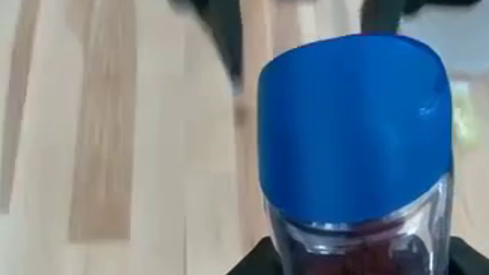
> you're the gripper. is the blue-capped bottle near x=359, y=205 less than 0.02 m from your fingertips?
No
